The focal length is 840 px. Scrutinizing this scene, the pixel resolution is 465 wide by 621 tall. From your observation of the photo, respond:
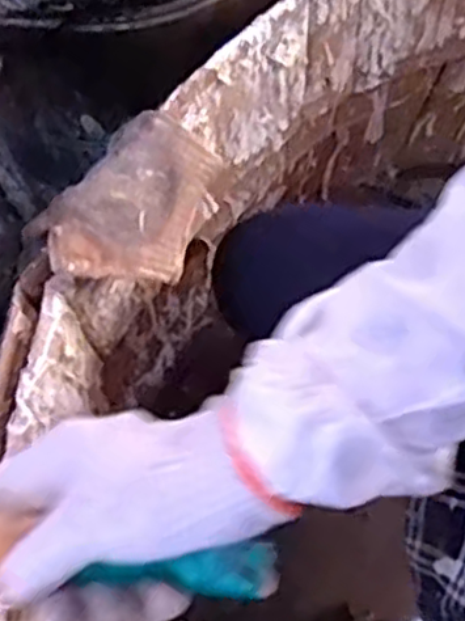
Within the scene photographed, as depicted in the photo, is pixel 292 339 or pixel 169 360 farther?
pixel 169 360

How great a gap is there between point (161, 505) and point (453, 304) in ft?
0.49

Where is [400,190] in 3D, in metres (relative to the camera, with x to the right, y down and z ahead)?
(0.235, -0.169, 1.166)

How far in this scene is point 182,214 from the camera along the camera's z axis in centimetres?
58.8

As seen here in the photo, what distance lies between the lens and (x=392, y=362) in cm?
35.8

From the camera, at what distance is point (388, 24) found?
0.71m

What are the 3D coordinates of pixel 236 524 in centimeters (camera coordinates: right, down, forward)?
(0.2, 9.1, 37.8)

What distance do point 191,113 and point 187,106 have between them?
24 millimetres

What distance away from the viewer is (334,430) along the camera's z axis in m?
0.36

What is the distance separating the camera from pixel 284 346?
0.38m

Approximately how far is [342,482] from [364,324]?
0.07m

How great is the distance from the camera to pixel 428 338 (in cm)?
35.4

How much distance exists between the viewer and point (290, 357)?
0.37m

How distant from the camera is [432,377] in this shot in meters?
0.36

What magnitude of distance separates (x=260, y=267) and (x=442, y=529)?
0.24 m

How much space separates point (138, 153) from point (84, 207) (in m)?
0.05

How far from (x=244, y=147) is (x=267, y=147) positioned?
0.04 meters

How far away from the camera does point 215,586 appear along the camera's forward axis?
0.40 meters

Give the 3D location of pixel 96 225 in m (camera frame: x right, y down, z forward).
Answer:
(-0.089, -0.056, 0.552)

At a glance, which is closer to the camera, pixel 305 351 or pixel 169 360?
pixel 305 351
